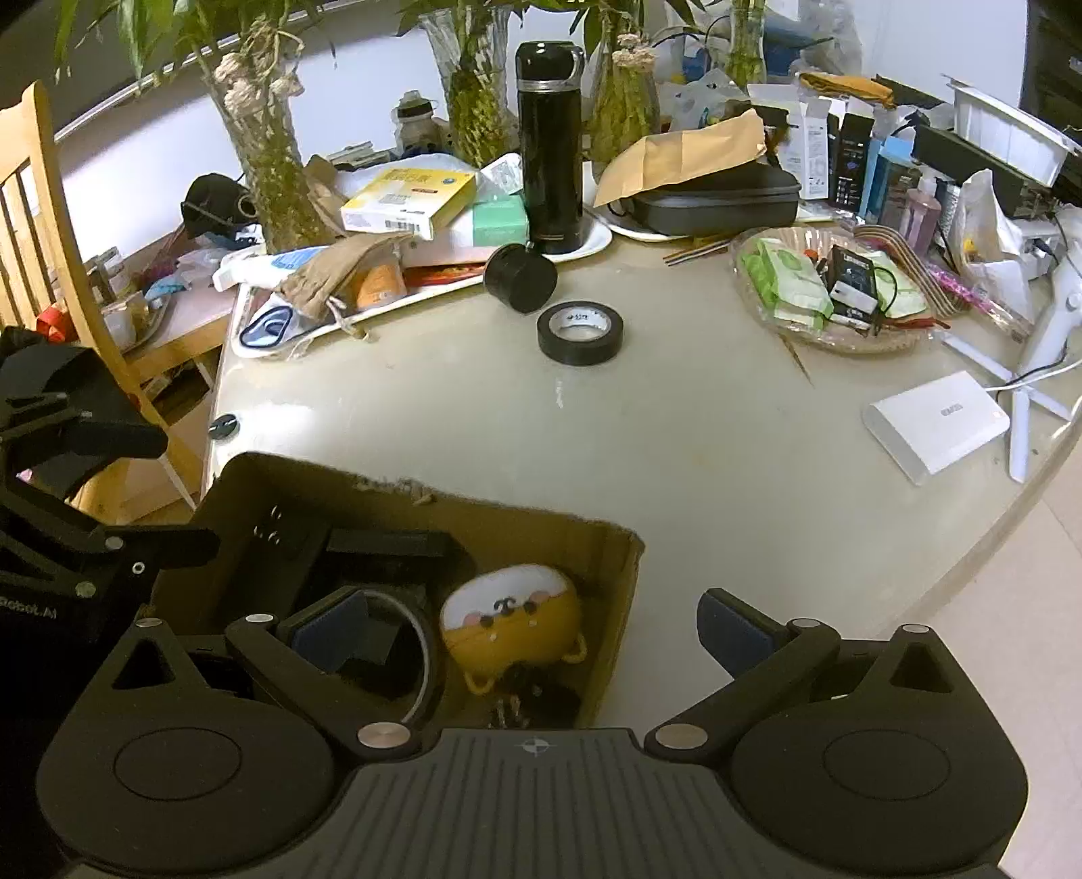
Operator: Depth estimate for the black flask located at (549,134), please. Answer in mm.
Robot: About 423 millimeters.
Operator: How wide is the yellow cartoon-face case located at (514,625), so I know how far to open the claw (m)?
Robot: Somewhere near 0.048 meters.
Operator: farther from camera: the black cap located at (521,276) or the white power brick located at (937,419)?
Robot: The black cap is more distant.
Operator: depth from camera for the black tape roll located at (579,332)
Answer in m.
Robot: Estimated at 0.432 meters.
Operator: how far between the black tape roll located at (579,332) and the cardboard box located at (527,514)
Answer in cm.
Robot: Around 25.0 centimeters.
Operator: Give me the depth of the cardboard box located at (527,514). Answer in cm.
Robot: Its depth is about 23.0 centimeters.
